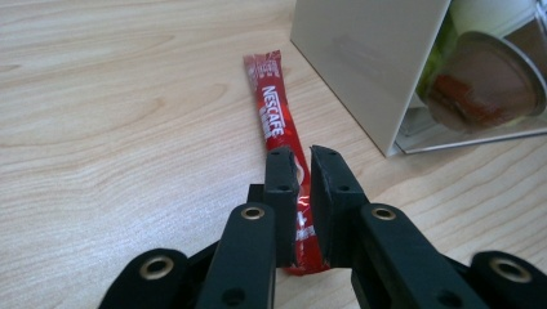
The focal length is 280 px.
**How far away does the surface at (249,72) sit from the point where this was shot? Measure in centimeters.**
The surface at (249,72) sits about 19.5 centimeters away.

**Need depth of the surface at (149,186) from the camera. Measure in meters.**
Roughly 0.146 meters.

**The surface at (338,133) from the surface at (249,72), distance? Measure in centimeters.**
That's roughly 7.4 centimeters.

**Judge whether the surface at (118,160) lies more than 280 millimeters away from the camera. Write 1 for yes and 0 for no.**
0

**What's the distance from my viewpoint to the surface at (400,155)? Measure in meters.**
The camera is 0.177 meters from the surface at (400,155).

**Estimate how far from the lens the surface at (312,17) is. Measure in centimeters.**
I'd say 19.2 centimeters.

